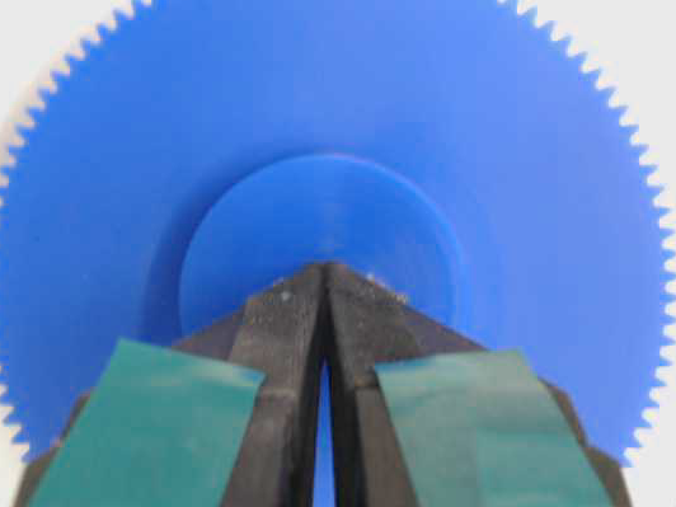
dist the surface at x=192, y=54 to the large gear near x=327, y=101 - 28 mm
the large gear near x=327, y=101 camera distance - 158 mm
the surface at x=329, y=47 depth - 157 mm
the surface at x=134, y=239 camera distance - 157 mm
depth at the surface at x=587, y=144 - 159 mm
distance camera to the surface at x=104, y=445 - 70 mm
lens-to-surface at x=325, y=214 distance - 158 mm
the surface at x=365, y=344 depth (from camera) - 102 mm
